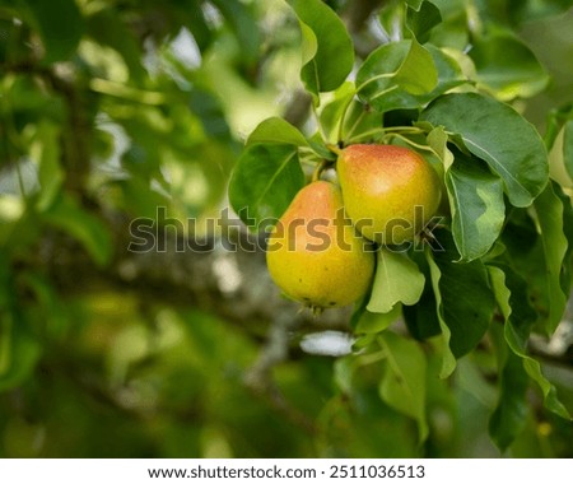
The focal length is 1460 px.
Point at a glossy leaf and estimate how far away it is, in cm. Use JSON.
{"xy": [553, 254], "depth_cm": 88.8}
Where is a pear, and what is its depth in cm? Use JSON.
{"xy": [320, 251], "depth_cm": 85.1}
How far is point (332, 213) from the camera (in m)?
0.863
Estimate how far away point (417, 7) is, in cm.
84.6
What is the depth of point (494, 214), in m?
0.820
